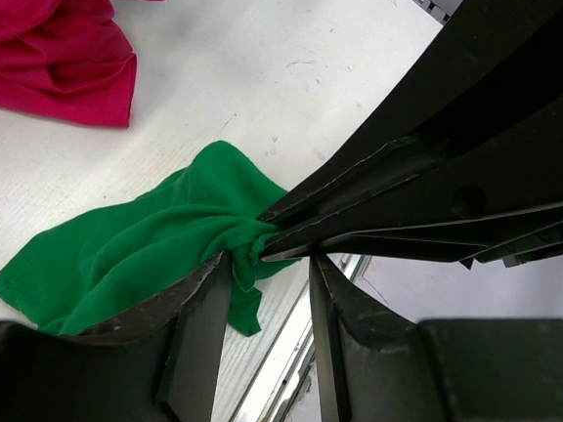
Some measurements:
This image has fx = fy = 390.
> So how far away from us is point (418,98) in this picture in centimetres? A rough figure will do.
About 10 centimeters.
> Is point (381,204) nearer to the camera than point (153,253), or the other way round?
Point (381,204).
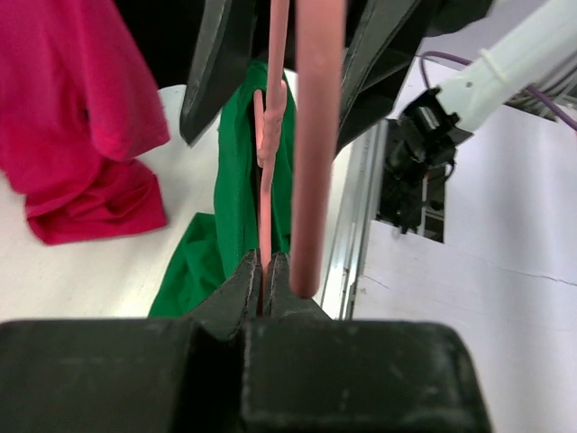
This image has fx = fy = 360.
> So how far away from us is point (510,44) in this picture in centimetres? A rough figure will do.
About 39 centimeters.
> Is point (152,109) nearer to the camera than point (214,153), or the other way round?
Point (152,109).
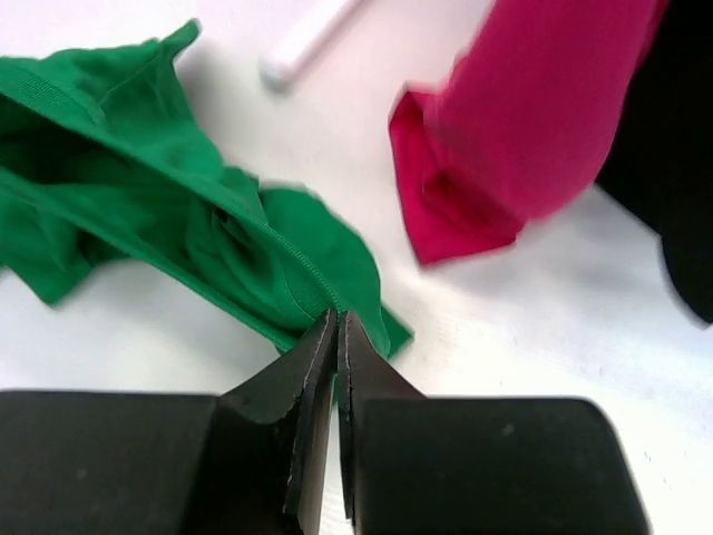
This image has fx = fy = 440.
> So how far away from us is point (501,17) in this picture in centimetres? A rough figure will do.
About 16 centimeters.
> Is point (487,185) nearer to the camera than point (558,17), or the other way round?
Point (558,17).
